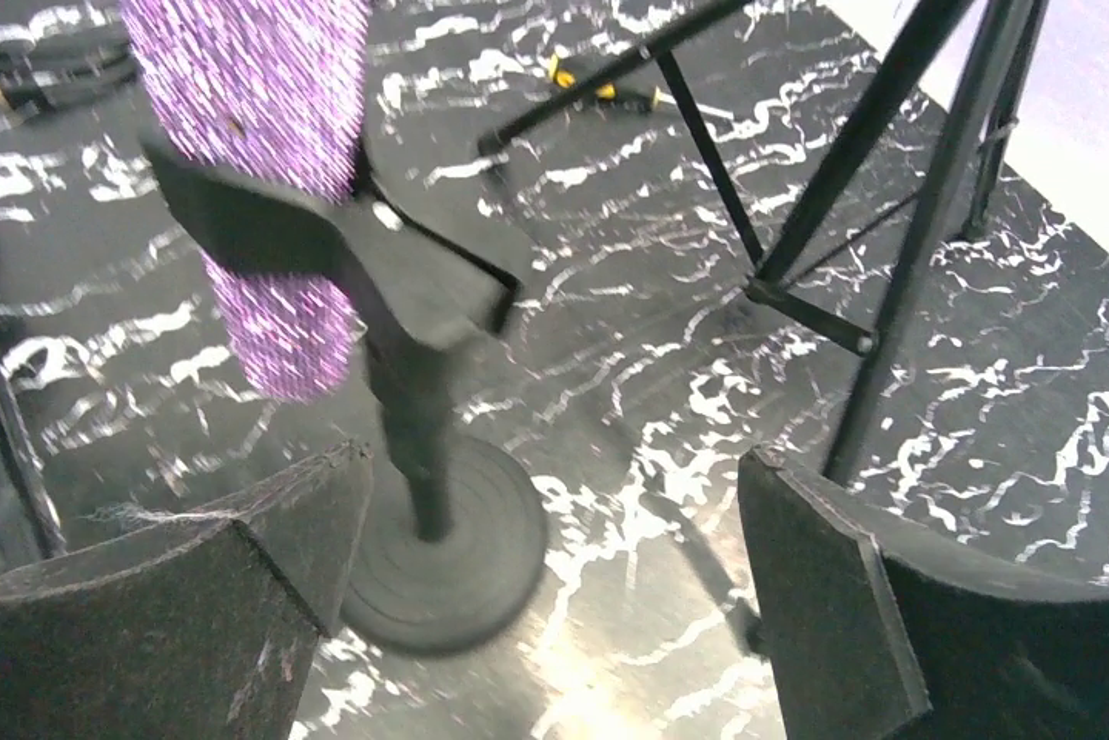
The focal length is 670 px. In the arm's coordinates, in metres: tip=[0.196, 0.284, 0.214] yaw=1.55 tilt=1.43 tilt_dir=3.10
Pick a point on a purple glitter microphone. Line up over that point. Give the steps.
Purple glitter microphone: pixel (250, 62)
Spot straight below the gripper: (505, 632)
Error right in the picture ≈ -0.059 m
Error up in the picture ≈ 0.044 m
Picture right, in the arm's axes = (cos(yaw), sin(yaw)) = (cos(1.55), sin(1.55)) = (0.021, 1.000)
Picture up, in the arm's axes = (-sin(yaw), cos(yaw)) = (-1.000, 0.021)
Move = error right × picture right + error up × picture up = -0.059 × (0.021, 1.000) + 0.044 × (-1.000, 0.021) = (-0.045, -0.058) m
Target = tip + move = (0.196, 0.284) + (-0.045, -0.058) = (0.151, 0.226) m
Length of the move = √((-0.045)² + (-0.058)²) = 0.073 m
Lined up to begin with (within 0.02 m)? 0.073 ≥ 0.02, so no
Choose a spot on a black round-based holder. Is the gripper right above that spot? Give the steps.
Black round-based holder: pixel (445, 577)
Spot straight below the gripper: (505, 632)
Error right in the picture ≈ -0.030 m
Error up in the picture ≈ 0.025 m
Picture right, in the arm's axes = (cos(yaw), sin(yaw)) = (cos(1.55), sin(1.55)) = (0.021, 1.000)
Picture up, in the arm's axes = (-sin(yaw), cos(yaw)) = (-1.000, 0.021)
Move = error right × picture right + error up × picture up = -0.030 × (0.021, 1.000) + 0.025 × (-1.000, 0.021) = (-0.026, -0.029) m
Target = tip + move = (0.196, 0.284) + (-0.026, -0.029) = (0.170, 0.255) m
Length of the move = √((-0.026)² + (-0.029)²) = 0.039 m
Lined up (within 0.02 m)? 0.039 ≥ 0.02, so no
